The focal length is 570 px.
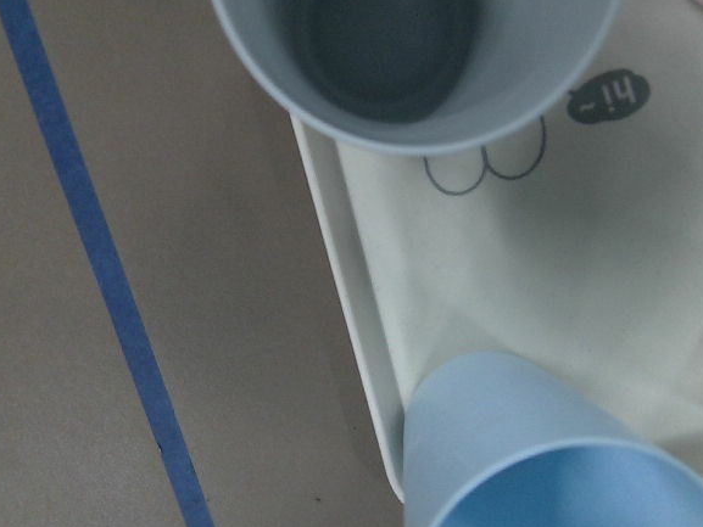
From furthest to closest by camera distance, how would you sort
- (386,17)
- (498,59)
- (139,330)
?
(139,330) → (386,17) → (498,59)

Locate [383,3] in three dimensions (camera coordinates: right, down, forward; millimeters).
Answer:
(10, -81, 176)

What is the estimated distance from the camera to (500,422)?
0.140 metres

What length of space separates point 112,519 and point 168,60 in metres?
0.166

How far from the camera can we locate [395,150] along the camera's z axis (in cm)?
10.7

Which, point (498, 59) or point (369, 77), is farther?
point (369, 77)

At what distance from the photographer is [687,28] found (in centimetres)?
18.2

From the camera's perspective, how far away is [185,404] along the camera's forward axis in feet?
0.670

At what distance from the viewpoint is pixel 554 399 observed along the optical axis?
14.8cm

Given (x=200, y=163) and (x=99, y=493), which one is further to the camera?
(x=99, y=493)

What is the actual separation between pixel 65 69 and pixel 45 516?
0.160 metres

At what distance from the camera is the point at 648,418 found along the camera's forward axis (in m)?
0.210

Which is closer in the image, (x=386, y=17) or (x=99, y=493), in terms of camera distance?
(x=386, y=17)

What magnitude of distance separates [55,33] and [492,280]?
0.164 meters

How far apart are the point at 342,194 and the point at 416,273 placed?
0.037 m

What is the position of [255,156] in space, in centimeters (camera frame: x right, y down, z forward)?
(-3.2, -3.5, 18.7)

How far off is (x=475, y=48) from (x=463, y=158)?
0.115ft

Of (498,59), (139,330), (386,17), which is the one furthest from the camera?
(139,330)

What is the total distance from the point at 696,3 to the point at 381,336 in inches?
5.95

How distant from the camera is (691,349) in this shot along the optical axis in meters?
0.205

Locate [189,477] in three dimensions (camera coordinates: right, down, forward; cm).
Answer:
(-6.0, 7.9, 21.0)

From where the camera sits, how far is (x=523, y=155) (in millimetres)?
189

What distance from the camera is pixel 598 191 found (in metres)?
0.192
